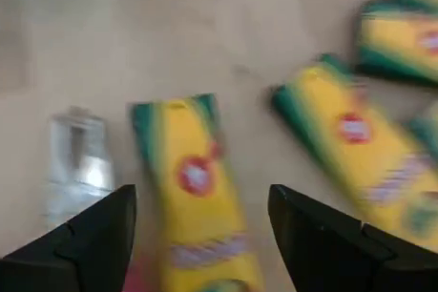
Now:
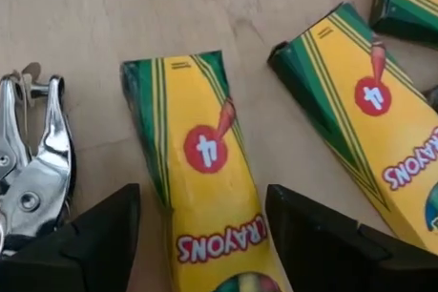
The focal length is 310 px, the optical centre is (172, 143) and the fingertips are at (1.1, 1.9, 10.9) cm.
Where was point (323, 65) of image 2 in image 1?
[311, 103]
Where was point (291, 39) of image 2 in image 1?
[285, 83]
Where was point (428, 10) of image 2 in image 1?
[399, 57]
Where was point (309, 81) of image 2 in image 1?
[300, 116]
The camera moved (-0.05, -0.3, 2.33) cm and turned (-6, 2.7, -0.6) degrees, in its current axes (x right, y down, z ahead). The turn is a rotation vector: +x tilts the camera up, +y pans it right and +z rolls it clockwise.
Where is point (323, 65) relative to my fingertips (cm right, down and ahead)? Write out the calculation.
Same point in image 1: (311, 103)
Lens distortion: small
Corrected for the turn = (311, 103) rotated by (6, -2.7, 0.6) degrees = (297, 72)
Parallax in x = 297 − 323 = -26 px
Pixels from centre = 297 − 172 = 125 px
Depth = (focal length × move right − pixels from centre × move ahead) ÷ parallax = (310 × (-0.05) − 125 × 2.33) ÷ (-26) = (-15.5 − 291.25) ÷ (-26) = -306.75 ÷ (-26) = 11.8 cm
Right of the camera = (x − centre x) × depth ÷ focal length = (323 − 172) × 11.8 ÷ 310 = 5.7 cm
Down from the camera = (y − centre y) × depth ÷ focal length = (65 − 143) × 11.8 ÷ 310 = -3.0 cm
From the fingertips = (right, down, depth) − fingertips = (5.7, -3.0, 11.8) − (1.1, 1.9, 10.9) = (4.6, -4.9, 0.9) cm
Between the fingers? no
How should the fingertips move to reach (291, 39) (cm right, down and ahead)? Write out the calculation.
Same point in image 1: (285, 83)
Lens distortion: small
Corrected for the turn = (285, 83) rotated by (6, -2.7, 0.6) degrees = (272, 51)
Parallax in x = 272 − 291 = -19 px
Pixels from centre = 272 − 172 = 100 px
Depth = (focal length × move right − pixels from centre × move ahead) ÷ parallax = (310 × (-0.05) − 100 × 2.33) ÷ (-19) = (-15.5 − 233) ÷ (-19) = -248.5 ÷ (-19) = 13.1 cm
Right of the camera = (x − centre x) × depth ÷ focal length = (291 − 172) × 13.1 ÷ 310 = 5.0 cm
Down from the camera = (y − centre y) × depth ÷ focal length = (39 − 143) × 13.1 ÷ 310 = -4.4 cm
From the fingertips = (right, down, depth) − fingertips = (5.0, -4.4, 13.1) − (1.1, 1.9, 10.9) = (3.9, -6.3, 2.2) cm
Between the fingers? no
